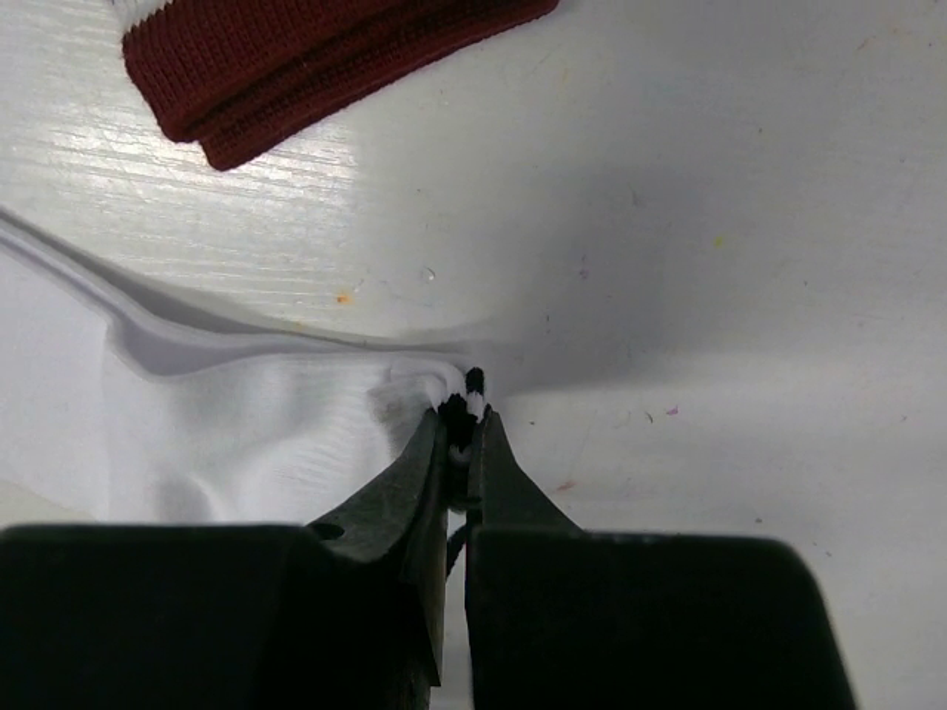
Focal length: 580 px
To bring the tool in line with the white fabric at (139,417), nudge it left.
